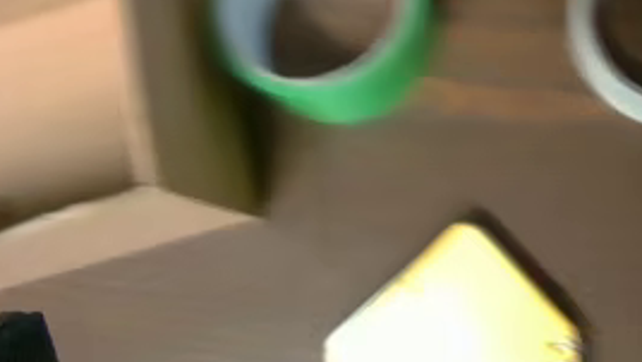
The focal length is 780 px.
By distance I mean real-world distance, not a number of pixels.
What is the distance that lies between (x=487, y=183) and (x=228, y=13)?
128mm

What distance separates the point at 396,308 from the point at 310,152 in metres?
0.08

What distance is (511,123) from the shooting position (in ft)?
1.07

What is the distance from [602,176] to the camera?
0.31 metres

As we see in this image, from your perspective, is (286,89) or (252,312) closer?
(286,89)

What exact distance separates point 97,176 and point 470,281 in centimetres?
17.8

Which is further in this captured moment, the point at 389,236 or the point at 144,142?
the point at 389,236

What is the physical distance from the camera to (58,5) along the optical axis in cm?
39.4

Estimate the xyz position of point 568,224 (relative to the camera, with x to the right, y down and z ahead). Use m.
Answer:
(0.102, 0.018, 0.315)

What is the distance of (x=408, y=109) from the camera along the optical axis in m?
0.34

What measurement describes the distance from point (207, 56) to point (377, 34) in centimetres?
7.7

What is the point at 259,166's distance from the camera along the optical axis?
0.35 m

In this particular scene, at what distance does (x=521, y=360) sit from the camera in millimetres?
299

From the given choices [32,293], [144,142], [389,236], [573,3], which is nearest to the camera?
[144,142]

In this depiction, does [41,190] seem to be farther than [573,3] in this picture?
Yes

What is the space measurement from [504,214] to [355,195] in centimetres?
6.4

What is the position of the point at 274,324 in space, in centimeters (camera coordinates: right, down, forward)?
(-1.8, 5.9, 34.2)

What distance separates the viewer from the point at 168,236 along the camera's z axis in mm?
347

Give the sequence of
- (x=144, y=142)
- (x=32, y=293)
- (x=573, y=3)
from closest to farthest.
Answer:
(x=144, y=142) < (x=573, y=3) < (x=32, y=293)

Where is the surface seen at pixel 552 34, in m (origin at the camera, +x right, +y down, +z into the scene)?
(0.102, -0.064, 0.328)

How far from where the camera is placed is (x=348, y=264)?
33.7 centimetres

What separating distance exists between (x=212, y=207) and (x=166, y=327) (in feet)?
0.26

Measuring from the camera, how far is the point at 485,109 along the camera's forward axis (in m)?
0.33
